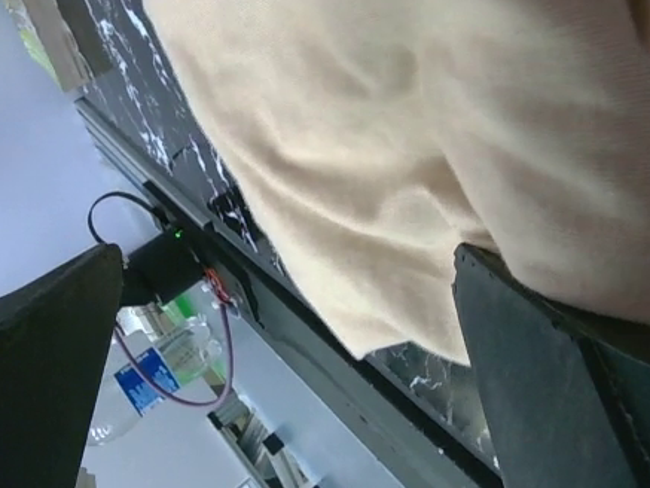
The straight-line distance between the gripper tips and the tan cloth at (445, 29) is 68 mm.
